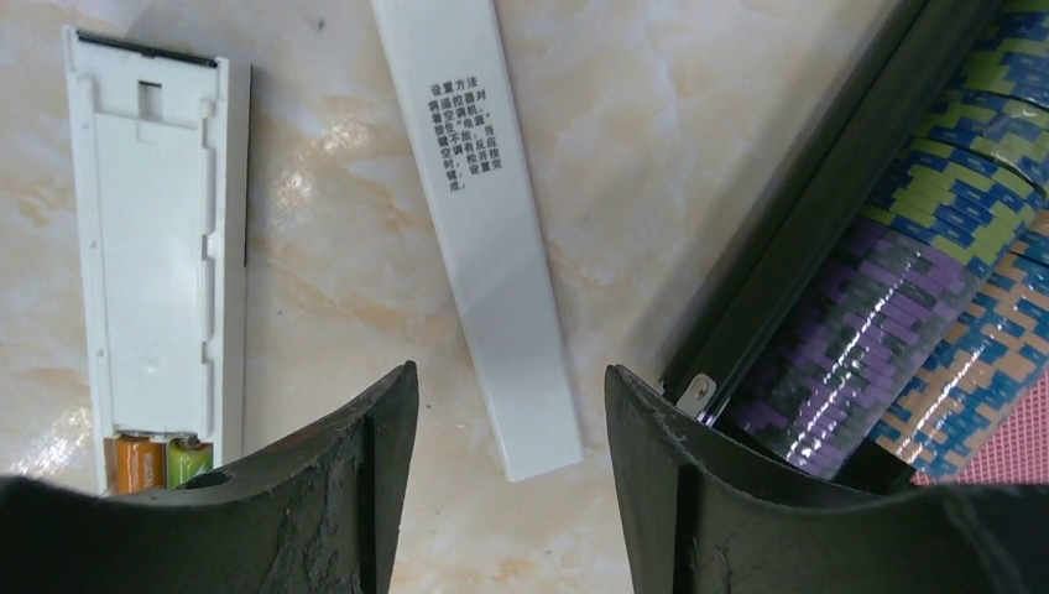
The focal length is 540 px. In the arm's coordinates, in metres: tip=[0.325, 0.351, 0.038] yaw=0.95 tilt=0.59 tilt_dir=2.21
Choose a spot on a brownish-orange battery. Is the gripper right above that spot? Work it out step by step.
Brownish-orange battery: pixel (140, 454)
Going straight down, the gripper lands at: (498, 346)
Gap right in the picture ≈ -0.096 m
Gap up in the picture ≈ -0.014 m
Picture right, in the arm's axes = (cos(yaw), sin(yaw)) = (cos(0.95), sin(0.95)) = (0.582, 0.813)
Picture up, in the arm's axes = (-sin(yaw), cos(yaw)) = (-0.813, 0.582)
Move = gap right * picture right + gap up * picture up = -0.096 * (0.582, 0.813) + (-0.014) * (-0.813, 0.582) = (-0.044, -0.086) m
Goal = tip + move = (0.325, 0.351) + (-0.044, -0.086) = (0.281, 0.265) m
Length of the move = sqrt((-0.044)^2 + (-0.086)^2) = 0.097 m
Lined up (within 0.02 m)? 0.097 >= 0.02, so no
